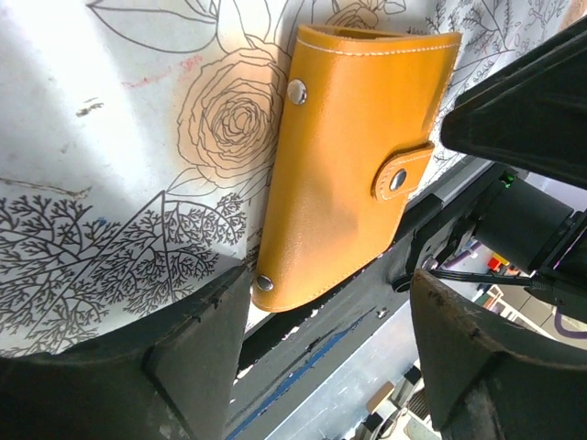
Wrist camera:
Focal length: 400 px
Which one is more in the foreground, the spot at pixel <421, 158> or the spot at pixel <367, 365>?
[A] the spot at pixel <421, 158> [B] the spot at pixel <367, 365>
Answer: A
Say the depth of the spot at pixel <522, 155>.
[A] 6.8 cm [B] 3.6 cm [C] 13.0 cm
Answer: C
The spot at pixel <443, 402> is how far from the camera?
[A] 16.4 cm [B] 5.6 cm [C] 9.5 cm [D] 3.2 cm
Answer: C
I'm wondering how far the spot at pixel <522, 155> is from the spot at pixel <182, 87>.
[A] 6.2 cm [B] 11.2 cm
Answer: B
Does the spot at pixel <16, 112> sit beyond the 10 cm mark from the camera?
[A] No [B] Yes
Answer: A
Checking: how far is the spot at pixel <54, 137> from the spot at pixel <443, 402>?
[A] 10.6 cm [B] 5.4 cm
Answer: A
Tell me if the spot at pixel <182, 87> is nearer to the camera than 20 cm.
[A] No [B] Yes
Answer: B
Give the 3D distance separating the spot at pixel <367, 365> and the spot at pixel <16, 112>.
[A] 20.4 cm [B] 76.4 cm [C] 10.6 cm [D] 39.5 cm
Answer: D
